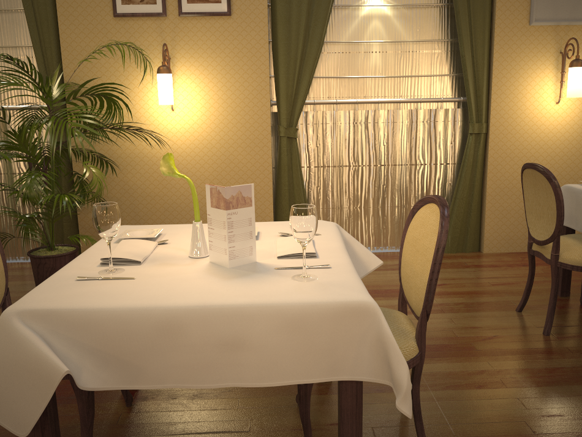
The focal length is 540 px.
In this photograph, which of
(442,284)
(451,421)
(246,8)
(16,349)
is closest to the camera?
(16,349)

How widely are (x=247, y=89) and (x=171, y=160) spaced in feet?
8.63

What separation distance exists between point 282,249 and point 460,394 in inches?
44.6

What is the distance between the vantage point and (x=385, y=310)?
2152 millimetres

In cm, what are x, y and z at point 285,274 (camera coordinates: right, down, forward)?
(-2, 18, 173)

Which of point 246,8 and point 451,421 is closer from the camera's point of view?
point 451,421

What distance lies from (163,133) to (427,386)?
2.99m

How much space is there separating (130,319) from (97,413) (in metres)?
1.12

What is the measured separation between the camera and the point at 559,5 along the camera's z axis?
14.3ft

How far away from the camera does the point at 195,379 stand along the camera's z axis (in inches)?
59.8

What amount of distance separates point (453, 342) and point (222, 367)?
1.84 meters

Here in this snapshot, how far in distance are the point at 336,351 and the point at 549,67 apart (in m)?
3.91

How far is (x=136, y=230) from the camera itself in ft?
7.66

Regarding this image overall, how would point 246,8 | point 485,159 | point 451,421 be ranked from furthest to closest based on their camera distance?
point 485,159 > point 246,8 > point 451,421

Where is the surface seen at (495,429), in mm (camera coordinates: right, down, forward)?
(820, 846, 2163)

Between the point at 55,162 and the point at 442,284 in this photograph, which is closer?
the point at 442,284

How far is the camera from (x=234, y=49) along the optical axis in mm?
4375

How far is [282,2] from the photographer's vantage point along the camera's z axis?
433cm

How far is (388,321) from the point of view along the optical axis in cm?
202

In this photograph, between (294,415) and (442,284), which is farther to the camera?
(442,284)

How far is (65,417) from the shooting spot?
7.67 ft

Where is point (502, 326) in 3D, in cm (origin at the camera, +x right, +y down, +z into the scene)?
(124, 64, 317)

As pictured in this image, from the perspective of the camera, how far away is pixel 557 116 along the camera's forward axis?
455 cm
